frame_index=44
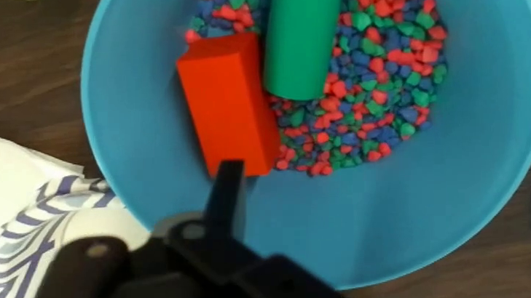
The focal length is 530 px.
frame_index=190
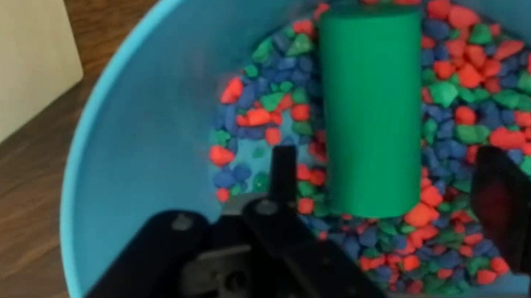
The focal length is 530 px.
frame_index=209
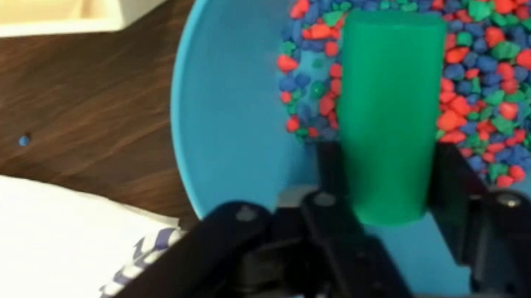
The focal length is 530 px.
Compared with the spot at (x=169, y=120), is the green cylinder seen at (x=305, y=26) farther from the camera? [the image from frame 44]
No

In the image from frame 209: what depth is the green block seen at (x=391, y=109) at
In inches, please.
5.8 inches

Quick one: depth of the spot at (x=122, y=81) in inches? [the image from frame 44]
8.5 inches

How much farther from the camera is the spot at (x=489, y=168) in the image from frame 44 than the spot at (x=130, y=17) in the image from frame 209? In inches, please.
1.9 inches

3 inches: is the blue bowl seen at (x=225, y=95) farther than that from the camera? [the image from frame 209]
Yes

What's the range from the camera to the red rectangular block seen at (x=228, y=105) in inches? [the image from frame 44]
9.0 inches

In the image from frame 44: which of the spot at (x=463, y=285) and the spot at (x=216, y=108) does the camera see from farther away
The spot at (x=463, y=285)

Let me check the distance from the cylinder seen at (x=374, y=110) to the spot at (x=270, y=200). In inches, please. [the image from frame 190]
1.7 inches

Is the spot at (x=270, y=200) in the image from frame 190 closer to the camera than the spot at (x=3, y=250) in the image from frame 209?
Yes

